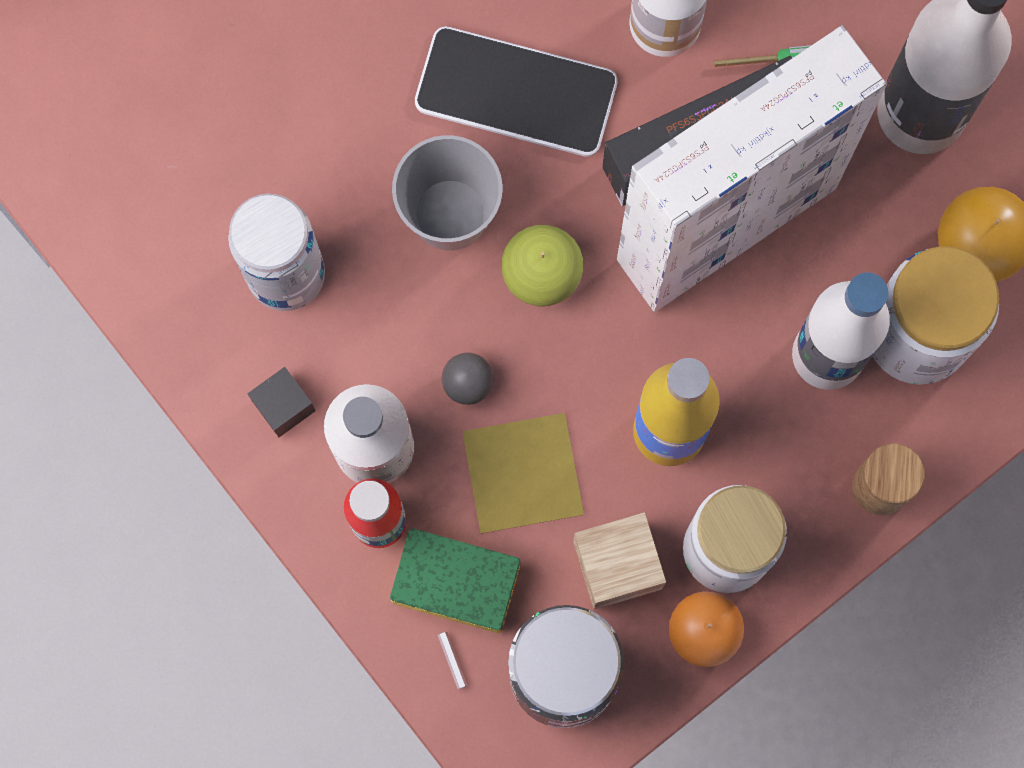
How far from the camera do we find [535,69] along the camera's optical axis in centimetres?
201.8

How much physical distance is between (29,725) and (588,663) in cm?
105.9

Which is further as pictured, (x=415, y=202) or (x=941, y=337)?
(x=415, y=202)

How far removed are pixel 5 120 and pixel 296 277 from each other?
1.053 feet

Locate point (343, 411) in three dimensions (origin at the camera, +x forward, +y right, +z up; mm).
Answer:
(1821, -128, -21)

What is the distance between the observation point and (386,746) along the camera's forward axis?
2644 mm

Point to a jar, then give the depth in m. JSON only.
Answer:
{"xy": [937, 314], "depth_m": 1.842}

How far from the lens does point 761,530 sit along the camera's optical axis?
1816mm

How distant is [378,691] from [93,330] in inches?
20.71

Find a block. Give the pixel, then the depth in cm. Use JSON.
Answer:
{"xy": [281, 402], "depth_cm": 193.7}

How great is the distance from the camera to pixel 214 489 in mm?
2697

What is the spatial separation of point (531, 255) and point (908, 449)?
0.34 m

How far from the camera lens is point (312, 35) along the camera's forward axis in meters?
2.03

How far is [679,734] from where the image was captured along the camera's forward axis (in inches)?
104.12

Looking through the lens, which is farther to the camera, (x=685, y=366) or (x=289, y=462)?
(x=289, y=462)

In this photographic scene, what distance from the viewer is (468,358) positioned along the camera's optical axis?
194.2 cm

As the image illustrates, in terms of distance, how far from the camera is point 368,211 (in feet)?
6.58

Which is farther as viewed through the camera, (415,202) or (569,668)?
(415,202)

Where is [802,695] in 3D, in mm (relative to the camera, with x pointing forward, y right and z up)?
(2652, 322, -345)
